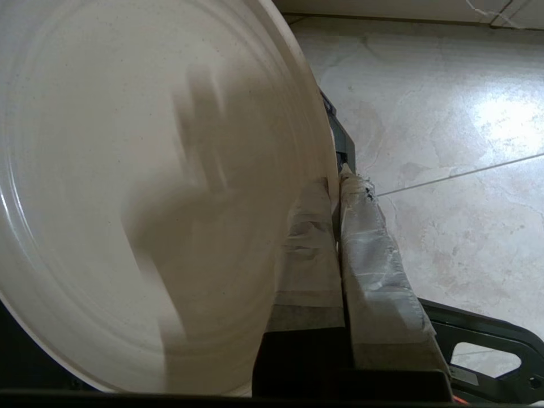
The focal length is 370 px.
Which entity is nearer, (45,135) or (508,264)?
(45,135)

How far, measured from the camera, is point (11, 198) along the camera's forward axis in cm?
19.8

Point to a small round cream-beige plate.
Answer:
[110, 187]

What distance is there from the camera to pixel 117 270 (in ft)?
0.666

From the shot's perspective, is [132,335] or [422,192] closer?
[132,335]

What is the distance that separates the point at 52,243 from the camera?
0.203 meters

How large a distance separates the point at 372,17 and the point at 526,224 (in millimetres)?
422

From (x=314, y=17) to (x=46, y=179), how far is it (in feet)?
1.783

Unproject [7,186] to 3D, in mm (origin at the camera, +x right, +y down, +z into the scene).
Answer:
(-134, -9, 197)

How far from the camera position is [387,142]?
2.007 ft

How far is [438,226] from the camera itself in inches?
24.07

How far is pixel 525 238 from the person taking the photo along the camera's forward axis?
0.569 metres

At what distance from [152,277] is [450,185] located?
540 millimetres

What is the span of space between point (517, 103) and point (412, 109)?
15.8 centimetres

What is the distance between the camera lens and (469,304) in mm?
622

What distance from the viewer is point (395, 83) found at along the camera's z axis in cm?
58.8

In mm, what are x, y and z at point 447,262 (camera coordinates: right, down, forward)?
(311, 104, 618)
